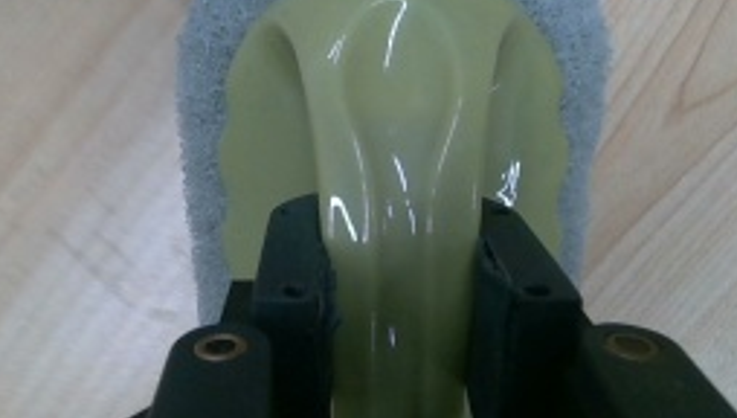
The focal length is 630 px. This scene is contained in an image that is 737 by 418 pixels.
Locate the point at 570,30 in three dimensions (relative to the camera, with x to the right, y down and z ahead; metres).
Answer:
(0.031, -0.028, 0.101)

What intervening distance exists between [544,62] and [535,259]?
32mm

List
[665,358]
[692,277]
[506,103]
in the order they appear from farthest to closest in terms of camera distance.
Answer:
[692,277]
[506,103]
[665,358]

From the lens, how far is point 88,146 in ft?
0.567

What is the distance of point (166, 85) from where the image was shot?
17.3cm

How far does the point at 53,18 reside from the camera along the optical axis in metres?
0.173

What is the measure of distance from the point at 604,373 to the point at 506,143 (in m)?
0.041

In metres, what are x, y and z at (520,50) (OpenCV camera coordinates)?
(0.022, -0.023, 0.095)

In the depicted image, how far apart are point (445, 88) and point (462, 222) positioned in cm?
1.8

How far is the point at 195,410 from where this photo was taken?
0.061 meters

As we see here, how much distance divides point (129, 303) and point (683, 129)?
0.158 metres

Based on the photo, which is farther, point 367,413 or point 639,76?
point 639,76

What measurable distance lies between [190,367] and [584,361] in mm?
44

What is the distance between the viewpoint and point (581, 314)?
77 millimetres

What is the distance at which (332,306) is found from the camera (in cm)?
8.3

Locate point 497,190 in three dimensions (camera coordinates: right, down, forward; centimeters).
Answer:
(2.0, -0.3, 10.2)

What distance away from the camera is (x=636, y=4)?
0.173 m

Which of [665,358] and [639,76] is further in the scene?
[639,76]

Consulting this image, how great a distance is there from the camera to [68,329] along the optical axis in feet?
0.566

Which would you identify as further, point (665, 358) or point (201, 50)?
point (201, 50)

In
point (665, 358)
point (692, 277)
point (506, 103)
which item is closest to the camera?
point (665, 358)

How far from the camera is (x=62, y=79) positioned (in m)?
0.173

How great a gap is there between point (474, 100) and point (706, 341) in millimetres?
126
